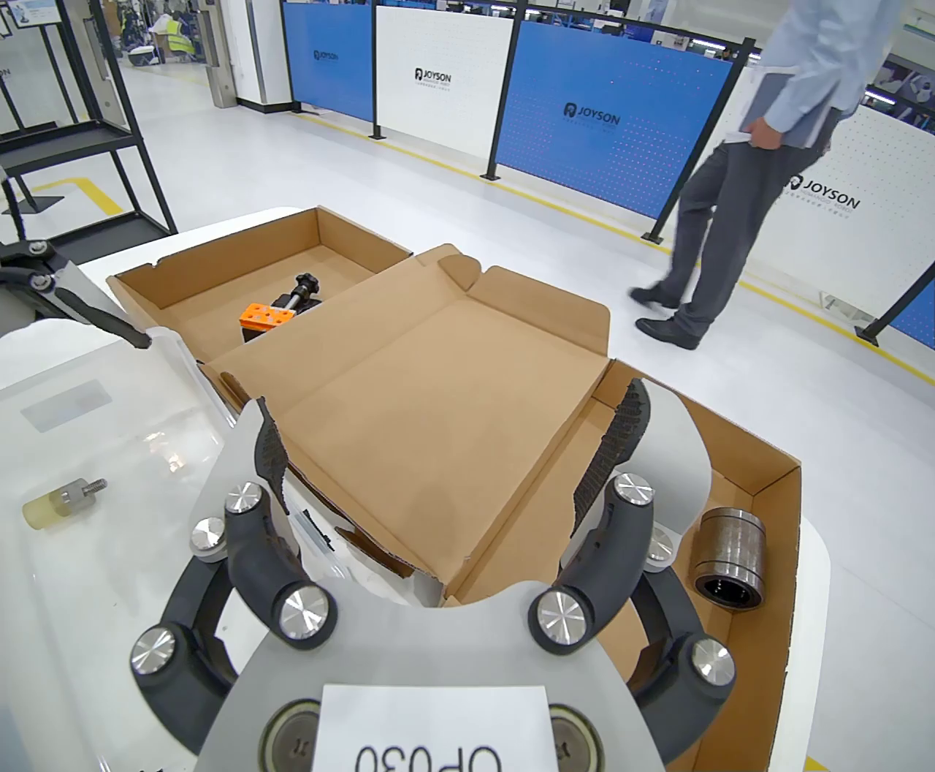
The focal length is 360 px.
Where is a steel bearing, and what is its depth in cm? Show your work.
Position in the image: (728, 560)
Edge pixels: (726, 609), (728, 506)
Size in pixels = √((728 − 726)² + (609 − 506)²) = 103 px
Real size ≈ 8.4 cm
Distance from the camera = focal length × real size ÷ size in pixels = 360 × 8.4 ÷ 103 = 29.4 cm
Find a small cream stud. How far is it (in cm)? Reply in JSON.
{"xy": [63, 501], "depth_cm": 29.9}
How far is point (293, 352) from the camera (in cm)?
35.9
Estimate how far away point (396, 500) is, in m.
0.27
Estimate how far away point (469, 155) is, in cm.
289.0
